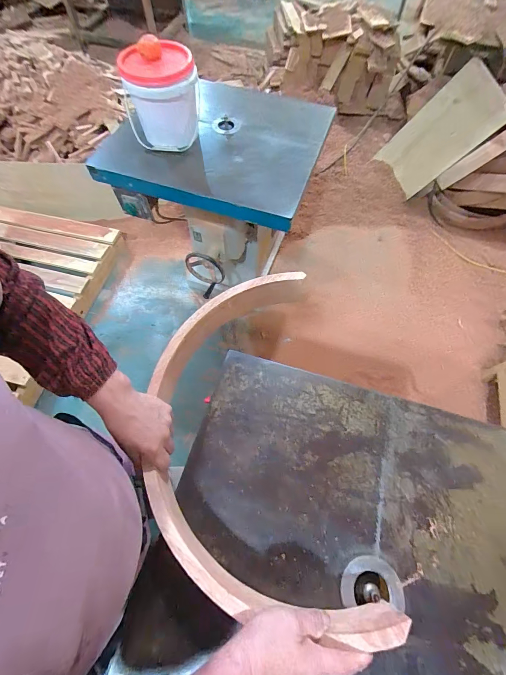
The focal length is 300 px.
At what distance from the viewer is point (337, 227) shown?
1917 millimetres

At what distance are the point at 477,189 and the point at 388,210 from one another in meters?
0.542

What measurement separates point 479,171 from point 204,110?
5.645ft

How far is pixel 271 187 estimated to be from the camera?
92.0cm

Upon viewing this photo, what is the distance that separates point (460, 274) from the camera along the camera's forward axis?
180.6 centimetres

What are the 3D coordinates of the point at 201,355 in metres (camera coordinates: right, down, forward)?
(-0.260, 0.090, 1.517)

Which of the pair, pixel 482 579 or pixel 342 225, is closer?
pixel 482 579

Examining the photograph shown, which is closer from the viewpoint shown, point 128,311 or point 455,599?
point 455,599

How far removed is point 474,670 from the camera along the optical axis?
0.414 metres

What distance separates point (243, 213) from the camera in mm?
848

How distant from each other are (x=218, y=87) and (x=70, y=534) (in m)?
1.307

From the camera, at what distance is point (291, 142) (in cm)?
100.6

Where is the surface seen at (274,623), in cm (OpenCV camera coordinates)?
(2.5, 33.1, 34.7)

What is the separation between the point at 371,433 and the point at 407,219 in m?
1.840

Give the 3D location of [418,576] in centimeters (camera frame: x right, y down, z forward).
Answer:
(25.6, 36.8, 46.2)

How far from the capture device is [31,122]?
5.573ft

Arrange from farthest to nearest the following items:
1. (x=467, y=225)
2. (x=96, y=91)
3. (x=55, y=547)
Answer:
(x=467, y=225)
(x=96, y=91)
(x=55, y=547)

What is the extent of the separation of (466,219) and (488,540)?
213.2cm

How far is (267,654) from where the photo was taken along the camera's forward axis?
32.4cm

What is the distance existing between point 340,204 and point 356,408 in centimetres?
170.9

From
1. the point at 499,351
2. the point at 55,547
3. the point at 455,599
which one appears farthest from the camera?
the point at 499,351

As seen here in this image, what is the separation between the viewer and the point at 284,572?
0.462 m

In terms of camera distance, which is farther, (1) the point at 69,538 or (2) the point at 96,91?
(2) the point at 96,91
